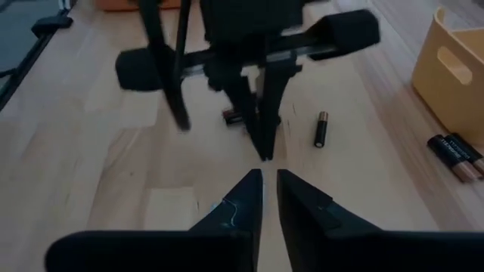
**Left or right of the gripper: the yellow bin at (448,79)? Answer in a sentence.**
Horizontally, the yellow bin at (448,79) is offset from the gripper to the right.

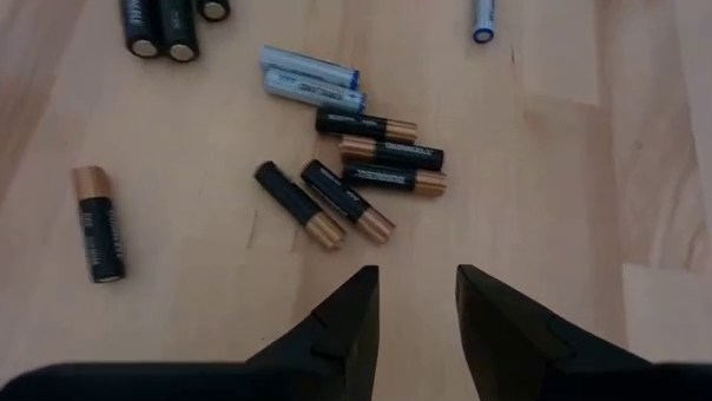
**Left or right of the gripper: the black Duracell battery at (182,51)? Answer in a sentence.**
Horizontally, the black Duracell battery at (182,51) is offset from the gripper to the left.

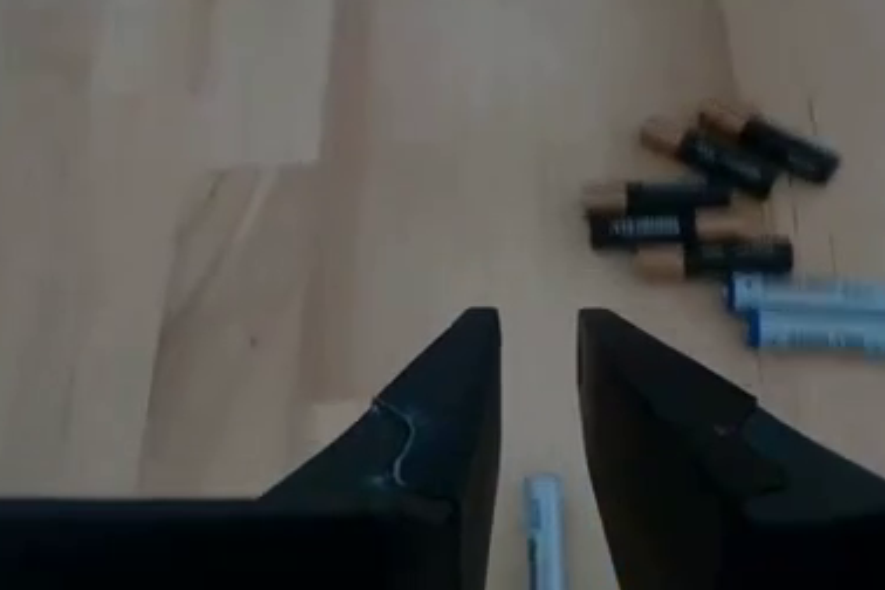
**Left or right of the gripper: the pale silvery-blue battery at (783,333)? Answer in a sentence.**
Horizontally, the pale silvery-blue battery at (783,333) is offset from the gripper to the right.

